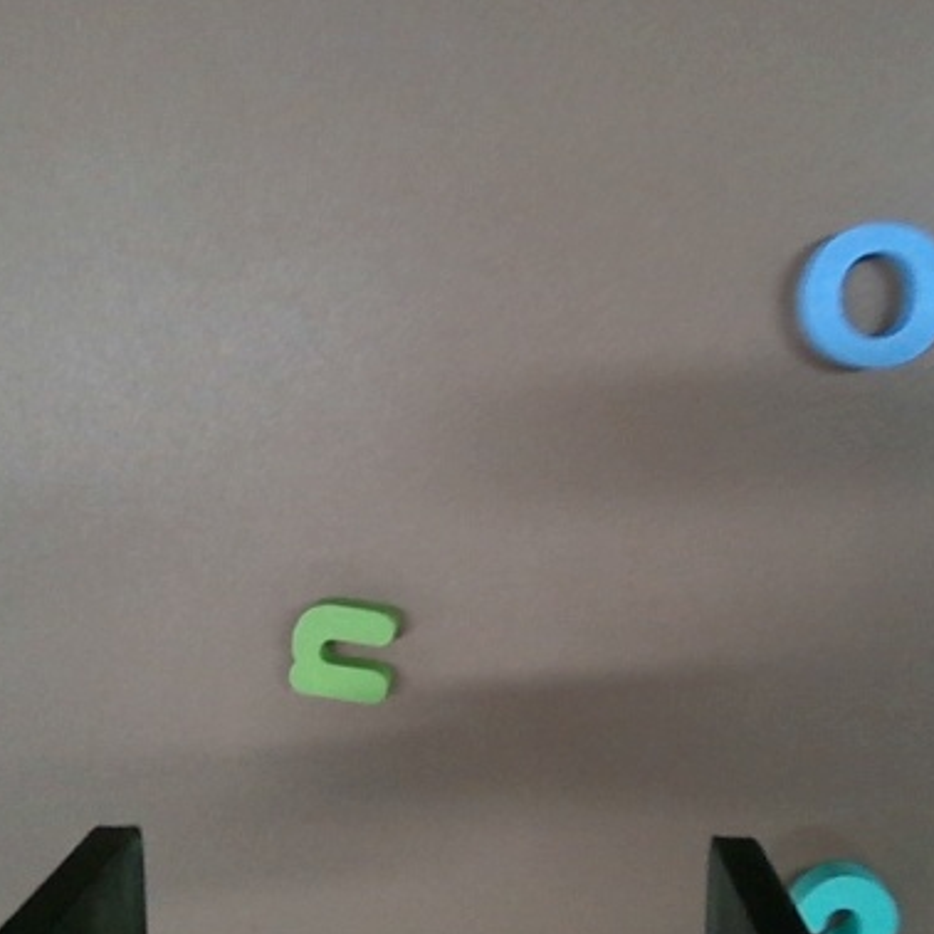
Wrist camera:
Working up from the photo's lower edge, would the teal letter at pixel (846,910) be met sooner than the small green letter at pixel (317,648)?
=> yes
Switching this landscape shot to portrait by rotating it 90 degrees to the left, is the teal letter at pixel (846,910) below or above the small green letter at pixel (317,648)?
=> above
A mislabeled point sits on the small green letter at pixel (317,648) although it was supposed to mark the teal letter at pixel (846,910). Is the mistake an offset to the right or left?
=> left
